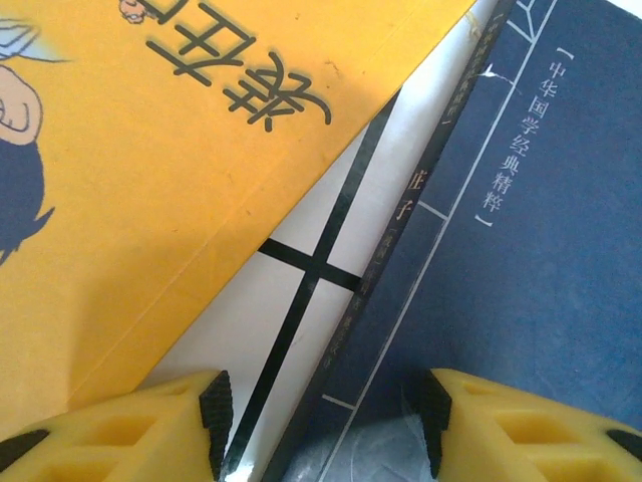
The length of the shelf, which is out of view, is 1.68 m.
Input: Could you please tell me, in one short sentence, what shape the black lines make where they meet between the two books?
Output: The black lines form a cross shape.
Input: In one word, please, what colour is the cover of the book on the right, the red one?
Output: Blue
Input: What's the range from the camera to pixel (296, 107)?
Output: Approx. 8.1 cm
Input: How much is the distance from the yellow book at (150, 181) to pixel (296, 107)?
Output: Approx. 3.2 cm
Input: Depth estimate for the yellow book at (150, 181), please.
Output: Approx. 7.6 cm
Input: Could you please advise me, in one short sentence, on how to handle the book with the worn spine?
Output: Grip it gently by its covers so that the worn spine isn't damaged further.
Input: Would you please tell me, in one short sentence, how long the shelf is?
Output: The shelf is 1.68 m long.
